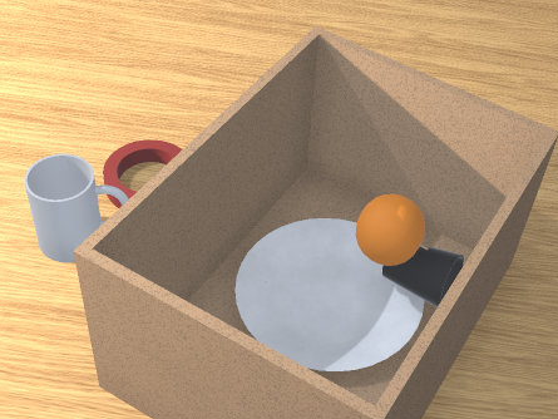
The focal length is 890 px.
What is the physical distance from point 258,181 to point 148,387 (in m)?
0.281

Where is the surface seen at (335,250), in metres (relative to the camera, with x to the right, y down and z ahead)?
(0.068, 0.049, 1.065)

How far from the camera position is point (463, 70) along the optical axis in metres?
1.321

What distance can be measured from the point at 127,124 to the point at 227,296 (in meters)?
0.316

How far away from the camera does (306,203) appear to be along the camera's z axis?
1.122 meters

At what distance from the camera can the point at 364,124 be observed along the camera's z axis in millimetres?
1052

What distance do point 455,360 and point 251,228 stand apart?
0.955 feet

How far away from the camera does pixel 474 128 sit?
3.149 ft

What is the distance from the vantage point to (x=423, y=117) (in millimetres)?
992

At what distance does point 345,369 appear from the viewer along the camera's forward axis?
37.02 inches

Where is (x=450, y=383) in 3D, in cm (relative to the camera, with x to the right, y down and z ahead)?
(18.6, 18.8, 95.9)

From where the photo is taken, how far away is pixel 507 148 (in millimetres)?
952

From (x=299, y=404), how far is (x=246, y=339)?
0.227ft

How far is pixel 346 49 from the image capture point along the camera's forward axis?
99.3cm
